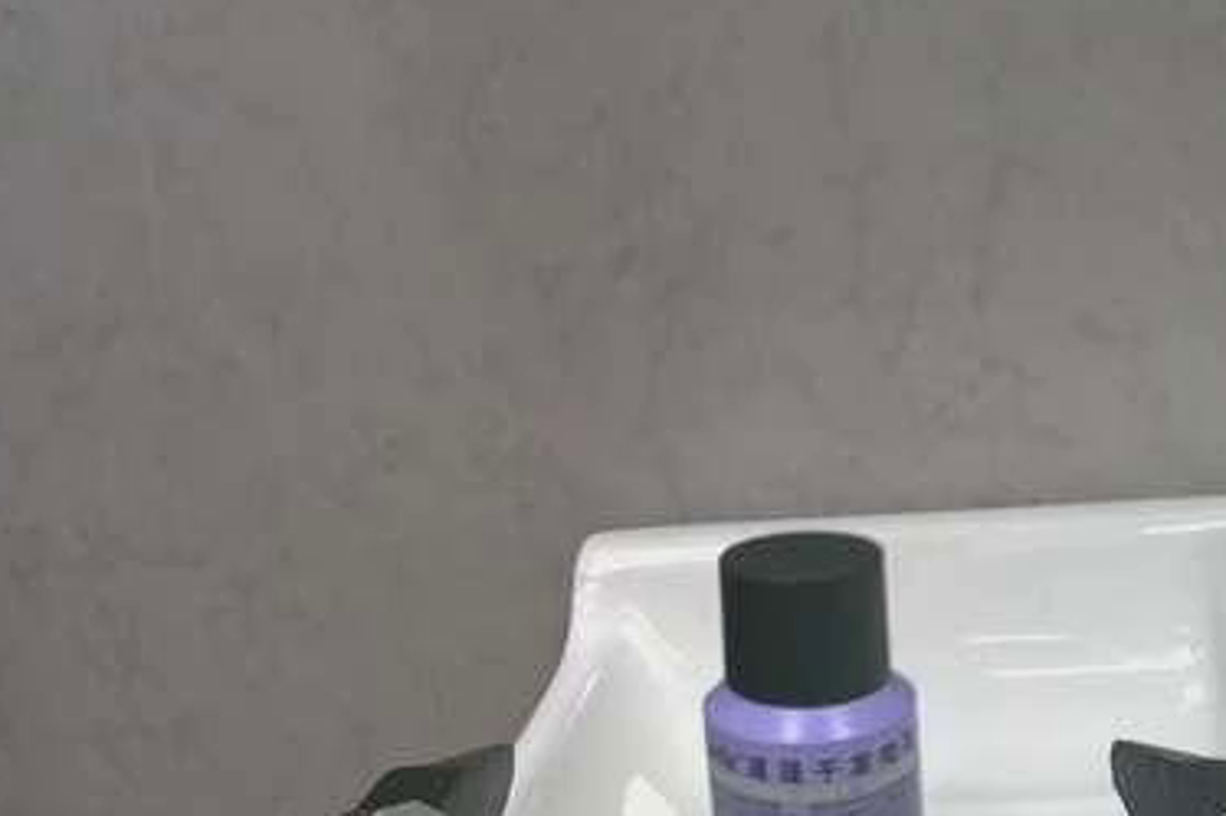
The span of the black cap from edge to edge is 0.030 m.
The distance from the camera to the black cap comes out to 0.240 m.
